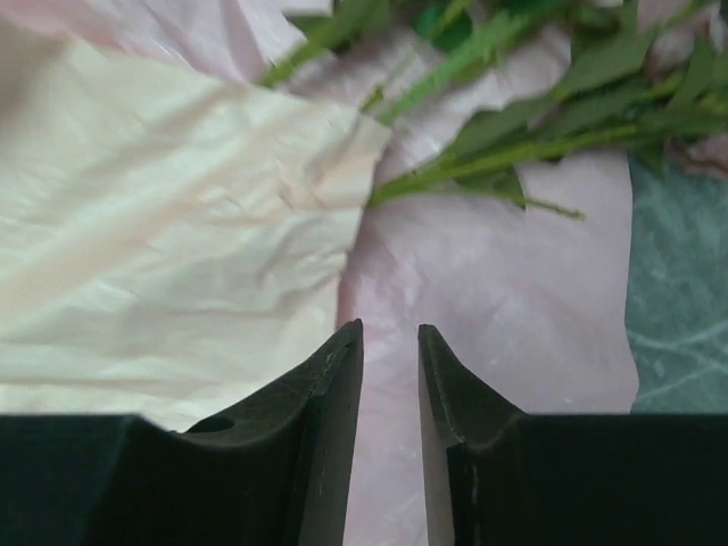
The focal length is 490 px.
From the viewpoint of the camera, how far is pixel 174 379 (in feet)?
0.77

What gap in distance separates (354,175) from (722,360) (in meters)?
0.22

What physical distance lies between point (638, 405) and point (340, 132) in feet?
0.68

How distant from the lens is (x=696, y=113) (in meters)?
0.19

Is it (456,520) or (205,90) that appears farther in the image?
(205,90)

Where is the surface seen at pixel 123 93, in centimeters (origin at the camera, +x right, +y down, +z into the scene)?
(-10.2, -7.6, 21.8)

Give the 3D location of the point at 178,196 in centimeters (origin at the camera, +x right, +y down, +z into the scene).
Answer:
(-8.1, -3.4, 22.5)

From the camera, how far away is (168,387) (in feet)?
0.77

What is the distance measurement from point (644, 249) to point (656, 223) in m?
0.01

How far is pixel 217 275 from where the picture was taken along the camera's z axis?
230mm

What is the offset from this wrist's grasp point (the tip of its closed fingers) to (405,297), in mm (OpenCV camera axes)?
(13, -6, 87)

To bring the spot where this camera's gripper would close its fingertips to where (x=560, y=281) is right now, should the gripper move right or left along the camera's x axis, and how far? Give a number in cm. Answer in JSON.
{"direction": "right", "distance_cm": 9.1}

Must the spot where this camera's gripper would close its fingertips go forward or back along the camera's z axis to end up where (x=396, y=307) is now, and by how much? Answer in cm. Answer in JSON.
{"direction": "forward", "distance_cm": 8.7}

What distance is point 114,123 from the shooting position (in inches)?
8.67

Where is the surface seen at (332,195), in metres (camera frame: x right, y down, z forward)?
(-0.013, -0.033, 0.213)

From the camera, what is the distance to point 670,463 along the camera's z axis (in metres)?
0.03

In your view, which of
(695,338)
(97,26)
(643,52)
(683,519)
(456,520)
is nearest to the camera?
(683,519)

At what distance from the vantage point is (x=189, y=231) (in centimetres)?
22.7

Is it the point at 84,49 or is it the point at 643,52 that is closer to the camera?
the point at 643,52

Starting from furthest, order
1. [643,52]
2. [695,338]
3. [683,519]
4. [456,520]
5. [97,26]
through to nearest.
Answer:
[695,338], [97,26], [643,52], [456,520], [683,519]

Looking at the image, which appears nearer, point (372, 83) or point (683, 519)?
point (683, 519)

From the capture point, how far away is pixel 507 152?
20.4 centimetres

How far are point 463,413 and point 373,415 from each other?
6.70 inches

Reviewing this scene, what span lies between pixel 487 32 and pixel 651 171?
0.11m

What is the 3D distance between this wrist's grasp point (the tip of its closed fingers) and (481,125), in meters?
0.10

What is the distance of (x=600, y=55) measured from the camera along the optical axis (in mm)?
189

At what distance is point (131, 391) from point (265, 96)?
0.15 metres
